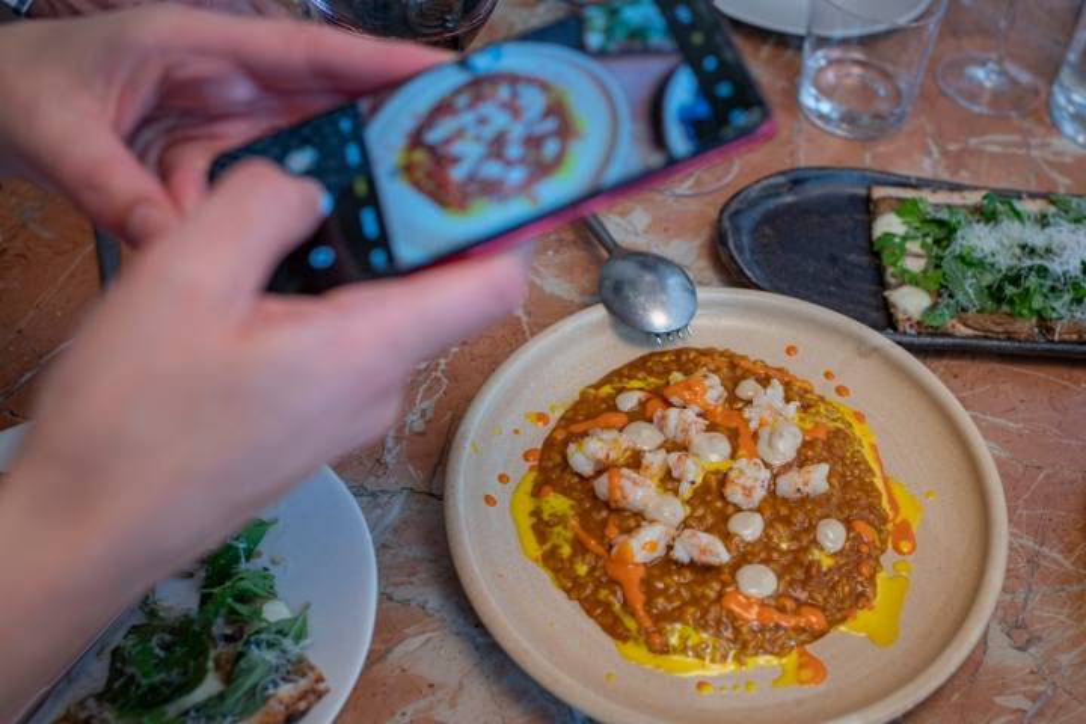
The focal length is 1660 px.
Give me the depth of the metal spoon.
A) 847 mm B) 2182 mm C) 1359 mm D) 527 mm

A) 847 mm

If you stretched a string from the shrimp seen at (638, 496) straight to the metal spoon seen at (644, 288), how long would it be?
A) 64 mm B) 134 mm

B) 134 mm

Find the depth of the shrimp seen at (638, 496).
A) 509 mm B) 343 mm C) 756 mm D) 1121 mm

C) 756 mm

